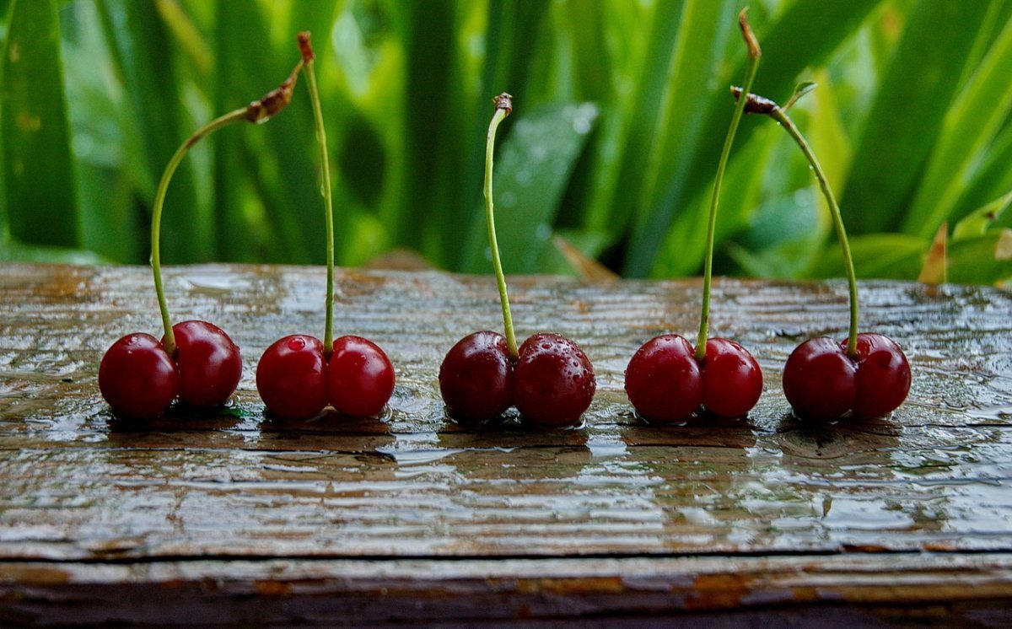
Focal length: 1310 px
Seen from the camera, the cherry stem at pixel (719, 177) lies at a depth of 25.4 cm.
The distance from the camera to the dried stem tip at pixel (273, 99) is 22.6 cm.
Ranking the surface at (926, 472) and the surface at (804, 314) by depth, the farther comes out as the surface at (804, 314).
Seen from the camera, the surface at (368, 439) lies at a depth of 25.2 cm.
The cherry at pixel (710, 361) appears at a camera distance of 25.9 cm.
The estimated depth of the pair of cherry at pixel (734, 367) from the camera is 25.7 cm.
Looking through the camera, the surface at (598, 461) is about 24.7 cm away.
